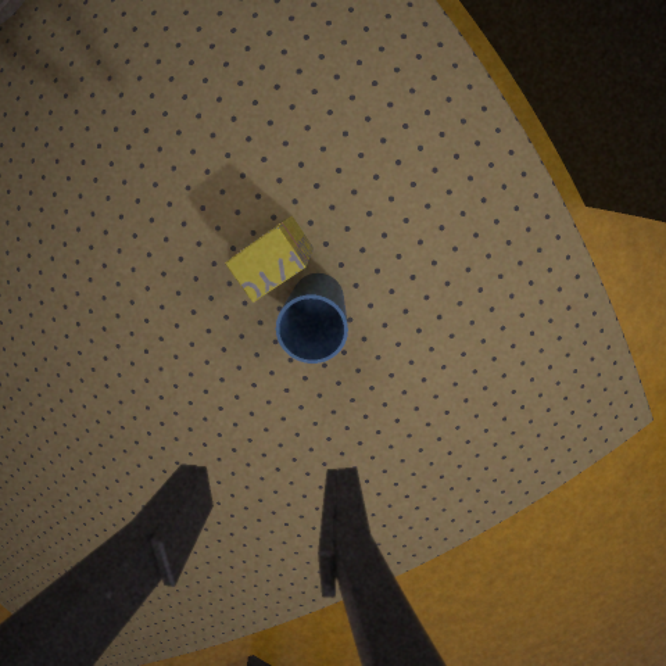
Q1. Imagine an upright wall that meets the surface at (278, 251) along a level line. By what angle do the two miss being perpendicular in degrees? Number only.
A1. 0

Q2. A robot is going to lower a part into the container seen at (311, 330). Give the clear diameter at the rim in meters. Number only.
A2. 0.04

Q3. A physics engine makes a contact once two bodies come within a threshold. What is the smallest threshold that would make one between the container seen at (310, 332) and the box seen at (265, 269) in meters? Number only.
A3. 0.01

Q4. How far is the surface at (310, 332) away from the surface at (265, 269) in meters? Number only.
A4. 0.07

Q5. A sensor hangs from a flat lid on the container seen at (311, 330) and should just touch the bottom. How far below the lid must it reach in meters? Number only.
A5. 0.07

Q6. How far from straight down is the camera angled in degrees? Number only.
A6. 20

